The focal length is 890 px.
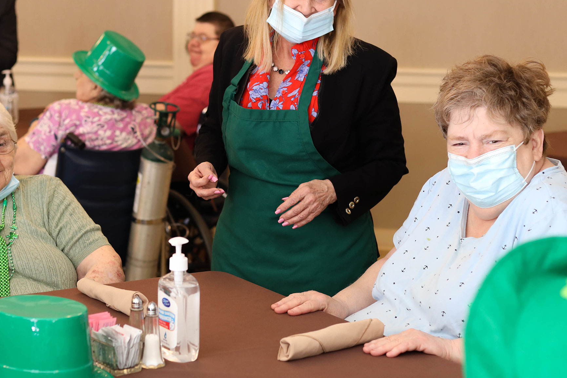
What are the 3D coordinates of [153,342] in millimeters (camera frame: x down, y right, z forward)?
(258, -218, 1480)

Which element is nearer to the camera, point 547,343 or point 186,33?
point 547,343

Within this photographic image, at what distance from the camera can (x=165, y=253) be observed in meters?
3.57

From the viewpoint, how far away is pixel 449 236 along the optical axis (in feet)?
6.26

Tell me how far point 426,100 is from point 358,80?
2797 millimetres

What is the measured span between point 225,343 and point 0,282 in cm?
72

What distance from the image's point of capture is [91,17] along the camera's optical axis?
211 inches

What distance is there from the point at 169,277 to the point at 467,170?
2.10 feet

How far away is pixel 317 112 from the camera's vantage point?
7.69 ft

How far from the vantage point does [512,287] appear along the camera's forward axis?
0.81 m

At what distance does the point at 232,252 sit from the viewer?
2.49m

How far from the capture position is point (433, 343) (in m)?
1.62

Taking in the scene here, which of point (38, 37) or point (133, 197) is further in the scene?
point (38, 37)

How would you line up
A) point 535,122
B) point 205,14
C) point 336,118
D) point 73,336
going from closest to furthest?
1. point 73,336
2. point 535,122
3. point 336,118
4. point 205,14

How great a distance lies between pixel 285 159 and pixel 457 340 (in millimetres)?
879

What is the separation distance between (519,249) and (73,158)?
2.51 m

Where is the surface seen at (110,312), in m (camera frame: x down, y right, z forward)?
(0.25, -0.34, 1.75)

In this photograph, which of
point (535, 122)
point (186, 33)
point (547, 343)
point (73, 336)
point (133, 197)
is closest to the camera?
point (547, 343)

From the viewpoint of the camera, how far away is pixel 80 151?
316 centimetres

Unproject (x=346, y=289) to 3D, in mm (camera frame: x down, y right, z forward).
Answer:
(229, 141, 2031)

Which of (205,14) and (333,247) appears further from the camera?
(205,14)

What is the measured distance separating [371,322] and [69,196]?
0.96 meters

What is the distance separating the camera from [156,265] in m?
3.36
